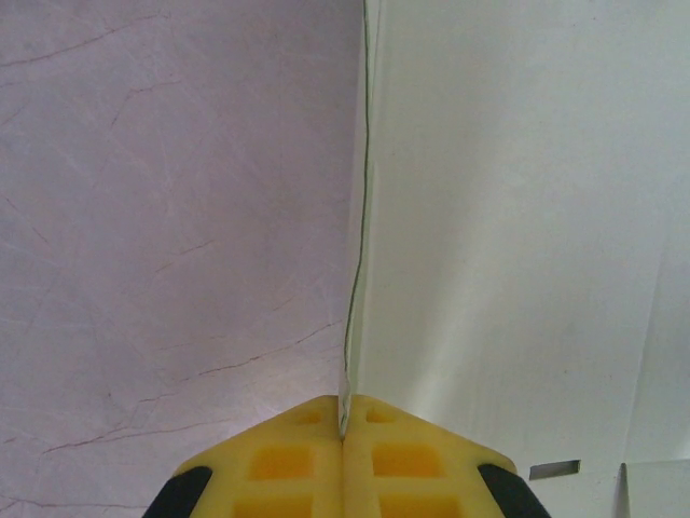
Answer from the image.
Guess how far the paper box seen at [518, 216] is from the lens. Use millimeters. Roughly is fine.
124 mm
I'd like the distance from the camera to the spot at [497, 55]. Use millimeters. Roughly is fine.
116 mm
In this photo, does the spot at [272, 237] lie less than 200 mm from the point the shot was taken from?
yes
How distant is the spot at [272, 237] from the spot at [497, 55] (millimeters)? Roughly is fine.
80 mm
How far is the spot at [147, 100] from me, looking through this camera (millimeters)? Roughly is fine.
106 mm
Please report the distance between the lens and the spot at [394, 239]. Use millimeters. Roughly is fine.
117 mm
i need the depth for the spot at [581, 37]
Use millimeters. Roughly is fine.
120 mm
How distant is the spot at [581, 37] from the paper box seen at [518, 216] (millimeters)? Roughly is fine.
54 mm
